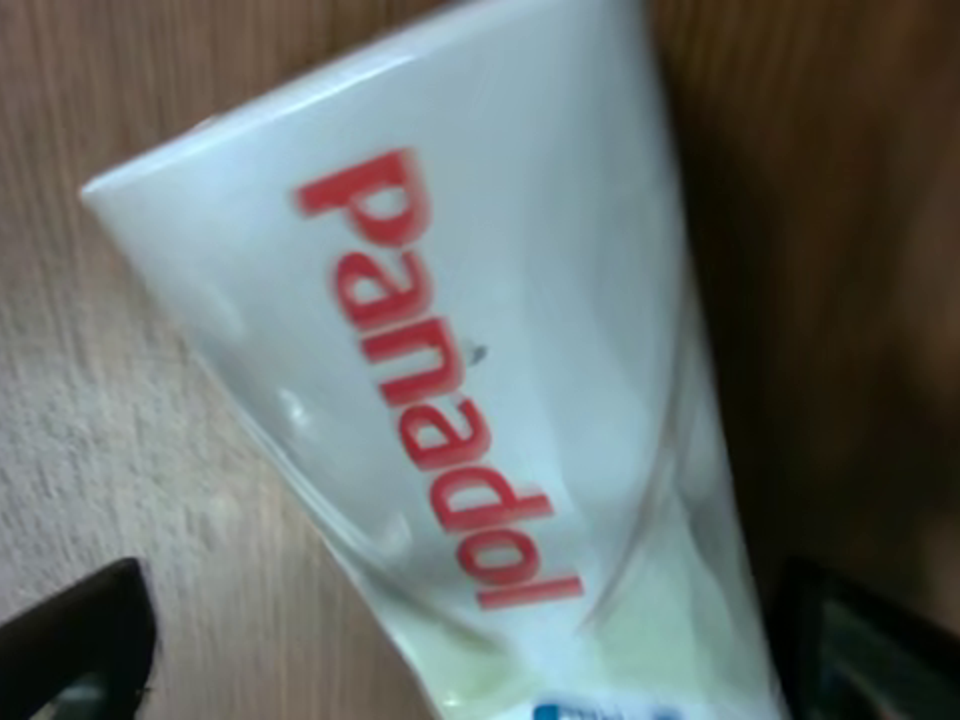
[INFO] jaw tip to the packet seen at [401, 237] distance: 59 millimeters.
